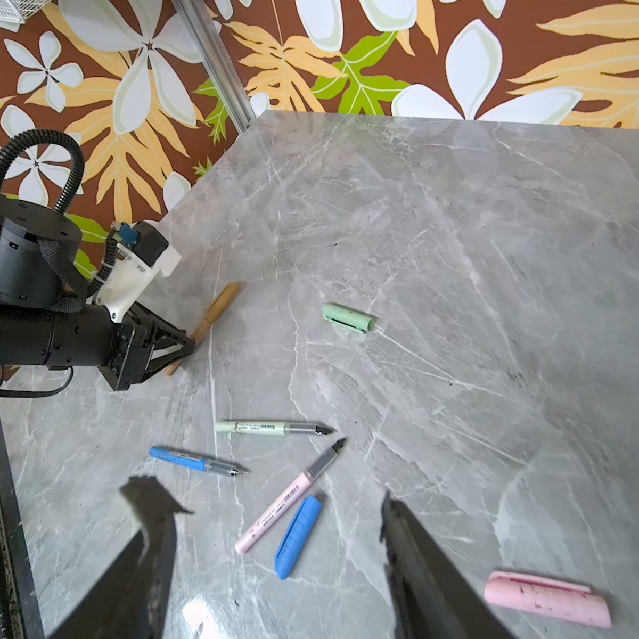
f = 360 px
1. For which would a laser rangefinder at the camera measure a shorter light flight time: the pink cap at pixel (x=549, y=600) or the green cap at pixel (x=349, y=318)?
the pink cap
2. If you numbered the green cap at pixel (x=349, y=318) and the pink cap at pixel (x=549, y=600) from left to right, which would get number 1: the green cap at pixel (x=349, y=318) or the pink cap at pixel (x=549, y=600)?
the green cap
3. If the green cap at pixel (x=349, y=318) switched sides relative to the gripper, would it end up on the camera's right?
no
4. Which side of the pink cap at pixel (x=549, y=600), left or right in the image, would need padding to protect it from a sideways knock against the blue cap at pixel (x=298, y=536)?
left
